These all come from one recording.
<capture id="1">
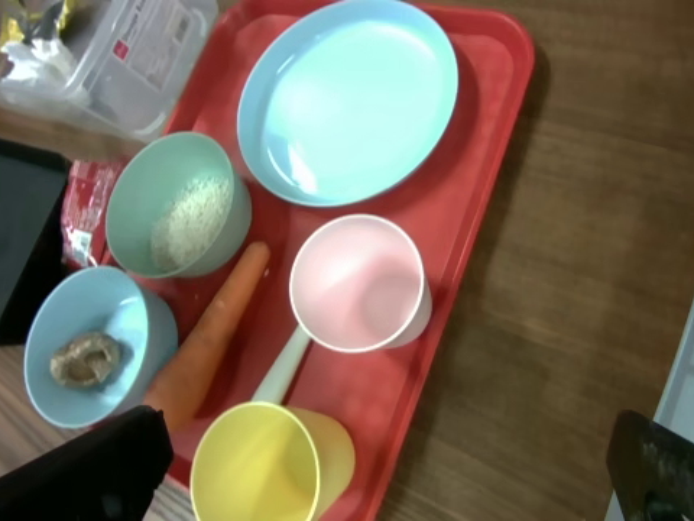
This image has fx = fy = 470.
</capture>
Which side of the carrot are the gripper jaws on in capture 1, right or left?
right
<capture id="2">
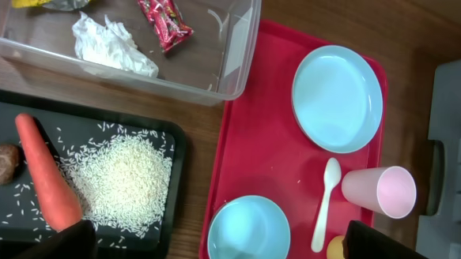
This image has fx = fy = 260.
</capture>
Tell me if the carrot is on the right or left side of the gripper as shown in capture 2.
left
